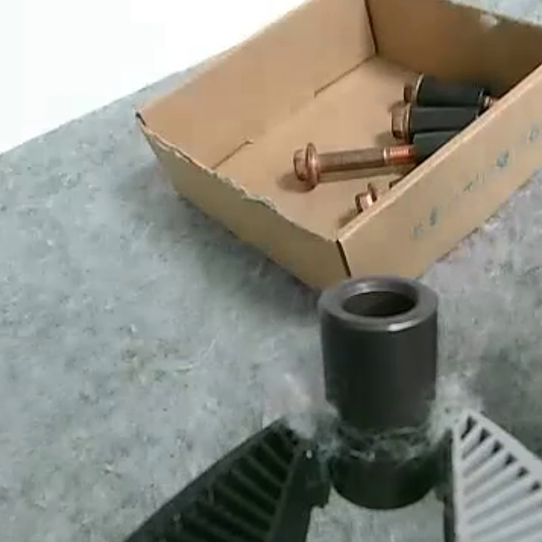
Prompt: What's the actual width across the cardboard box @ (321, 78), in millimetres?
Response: around 168 millimetres

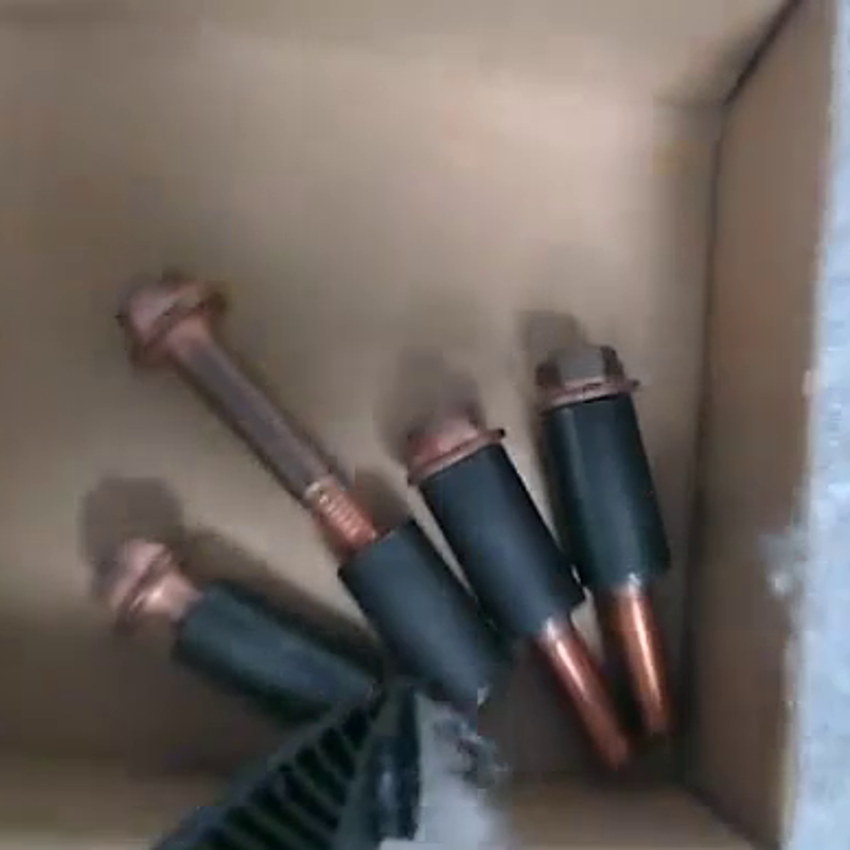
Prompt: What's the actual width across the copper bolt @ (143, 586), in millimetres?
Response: around 13 millimetres

